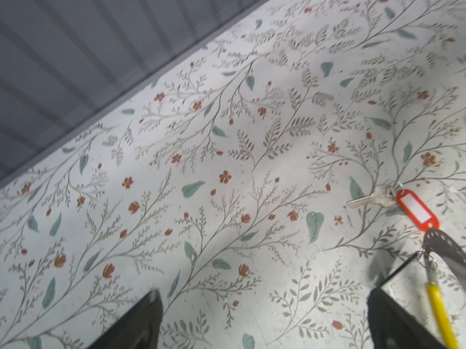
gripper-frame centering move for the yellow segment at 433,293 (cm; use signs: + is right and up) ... (15.0, -8.6)
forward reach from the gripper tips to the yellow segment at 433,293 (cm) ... 6.7
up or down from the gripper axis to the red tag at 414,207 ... down
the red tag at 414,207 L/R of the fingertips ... right
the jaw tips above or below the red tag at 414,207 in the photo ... below
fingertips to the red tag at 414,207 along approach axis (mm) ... 132
